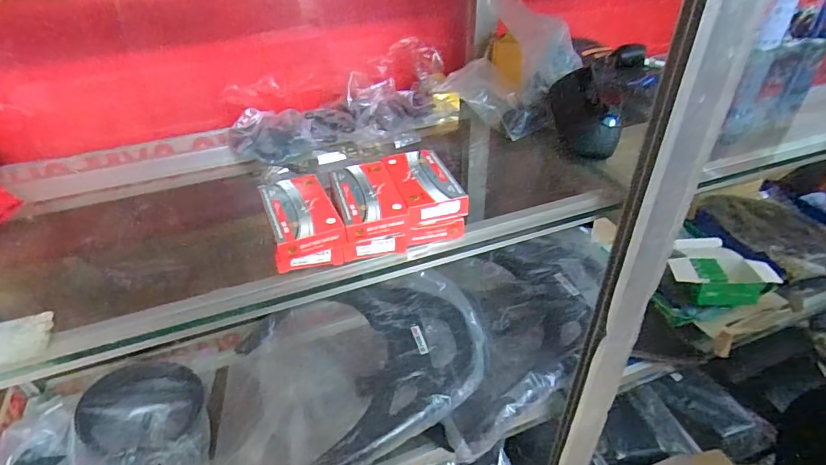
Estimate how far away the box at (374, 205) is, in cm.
44.1
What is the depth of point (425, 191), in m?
0.437
